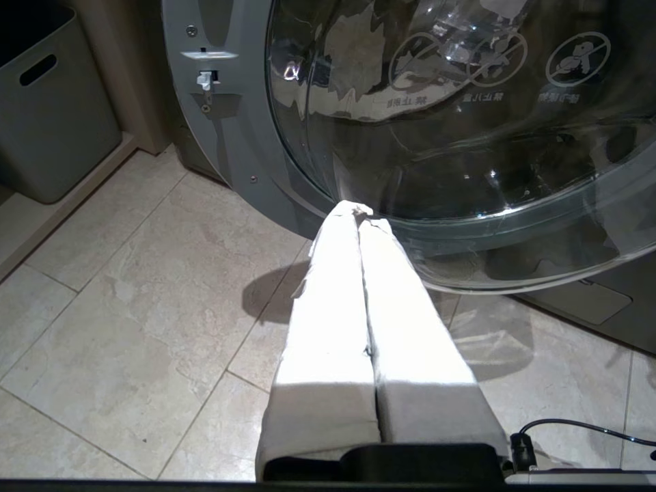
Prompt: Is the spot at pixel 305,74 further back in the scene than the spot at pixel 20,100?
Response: No.

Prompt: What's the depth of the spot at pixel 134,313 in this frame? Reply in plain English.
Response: It's roughly 31.3 inches from the lens.

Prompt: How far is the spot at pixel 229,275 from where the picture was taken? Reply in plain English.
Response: The depth is 33.6 inches.

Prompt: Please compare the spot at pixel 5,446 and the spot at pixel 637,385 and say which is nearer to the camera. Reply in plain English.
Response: The spot at pixel 5,446, it seems.

